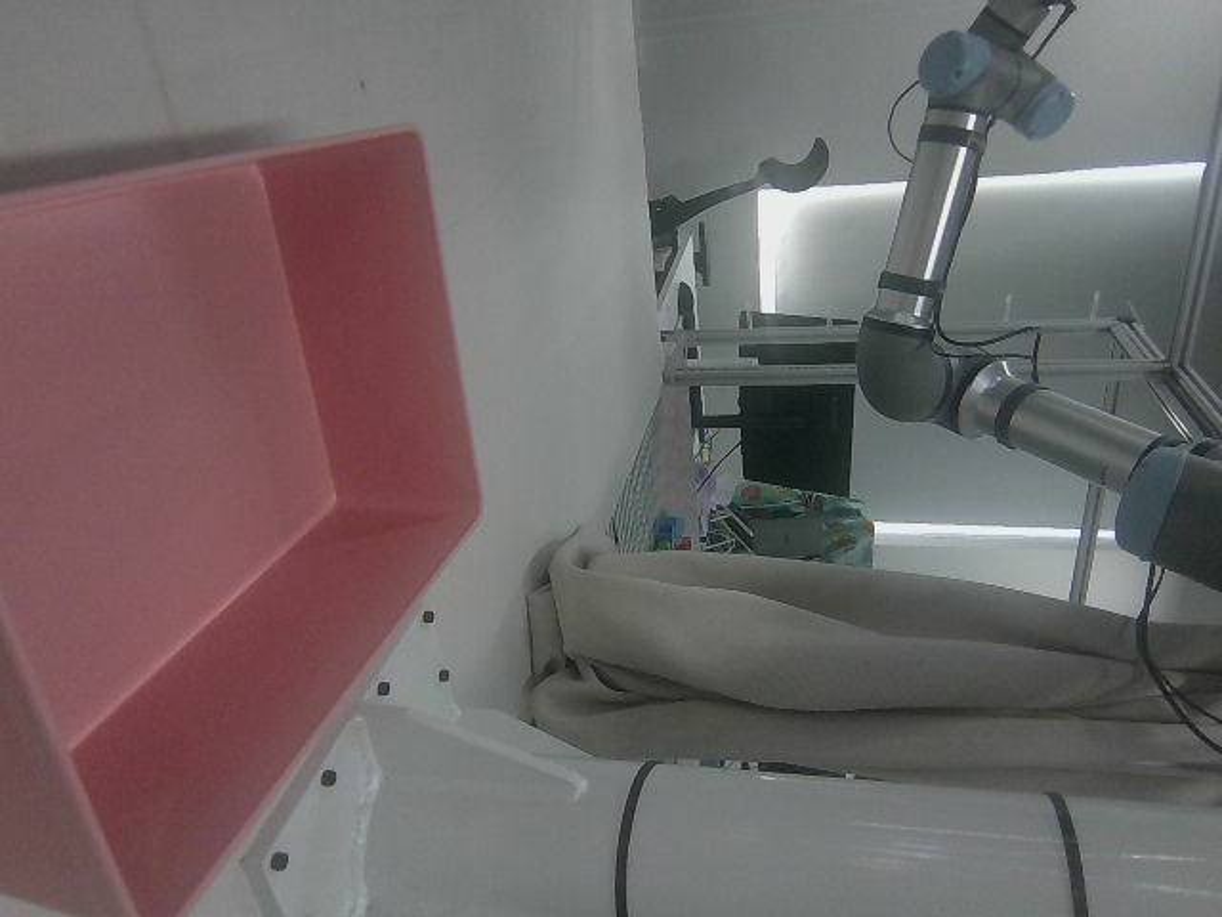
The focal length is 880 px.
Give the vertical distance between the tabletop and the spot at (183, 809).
0.071 m
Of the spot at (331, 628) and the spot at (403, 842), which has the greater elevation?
the spot at (331, 628)
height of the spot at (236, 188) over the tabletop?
0.000 m
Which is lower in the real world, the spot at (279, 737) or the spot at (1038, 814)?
the spot at (279, 737)
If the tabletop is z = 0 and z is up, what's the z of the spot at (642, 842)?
0.206 m
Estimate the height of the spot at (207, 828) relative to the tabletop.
0.087 m
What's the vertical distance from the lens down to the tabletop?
0.318 m
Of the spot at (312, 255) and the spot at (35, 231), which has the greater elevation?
the spot at (312, 255)
